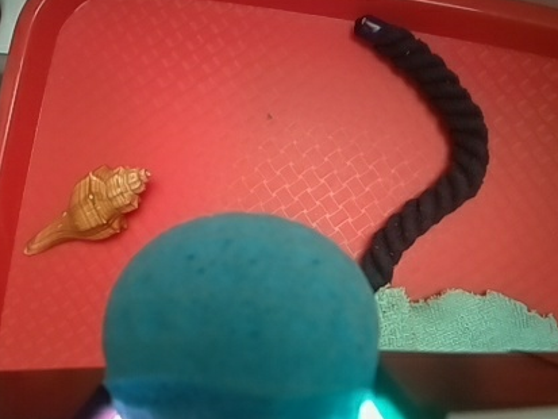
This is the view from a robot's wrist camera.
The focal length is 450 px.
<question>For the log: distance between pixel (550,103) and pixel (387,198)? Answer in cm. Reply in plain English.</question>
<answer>The direct distance between pixel (550,103) and pixel (387,198) works out to 10.5 cm.</answer>
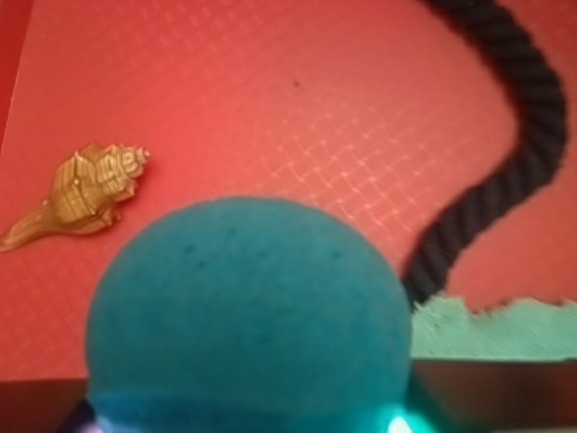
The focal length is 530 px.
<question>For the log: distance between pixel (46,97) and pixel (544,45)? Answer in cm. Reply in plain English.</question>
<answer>The direct distance between pixel (46,97) and pixel (544,45) works out to 22.3 cm.</answer>
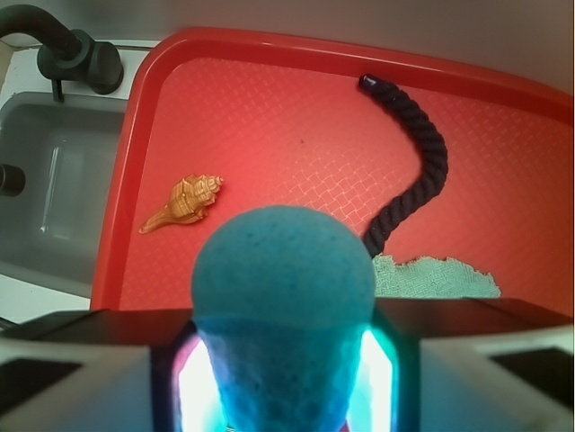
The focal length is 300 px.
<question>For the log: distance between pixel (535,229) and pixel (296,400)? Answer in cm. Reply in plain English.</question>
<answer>The direct distance between pixel (535,229) and pixel (296,400) works out to 26.3 cm.</answer>
